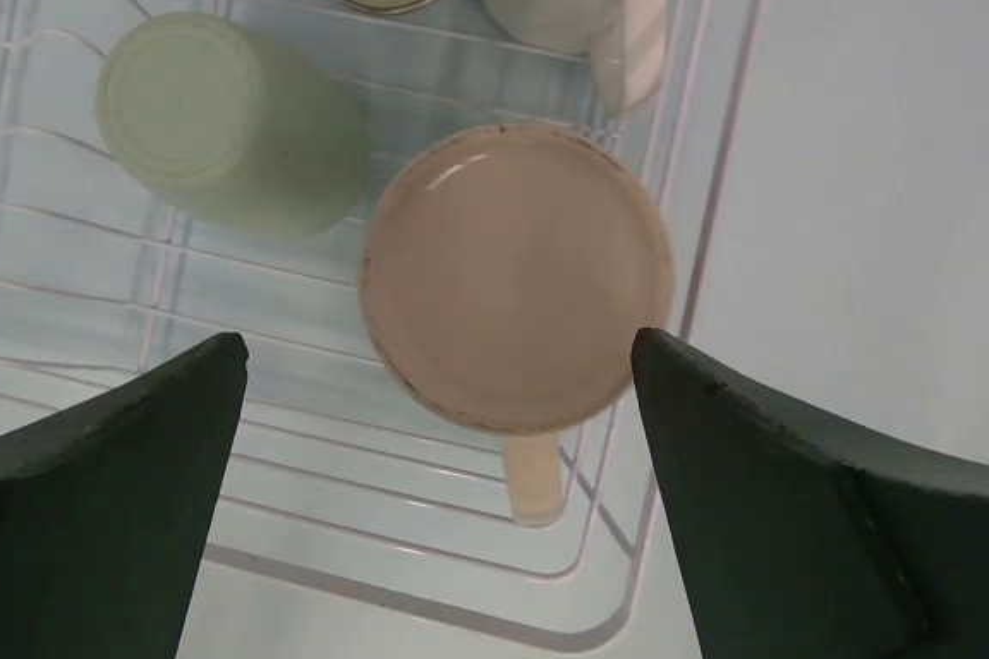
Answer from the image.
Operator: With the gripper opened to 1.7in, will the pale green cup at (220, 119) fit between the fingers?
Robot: no
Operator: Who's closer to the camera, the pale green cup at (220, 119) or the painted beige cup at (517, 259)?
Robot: painted beige cup
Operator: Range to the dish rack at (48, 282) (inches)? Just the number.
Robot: 13
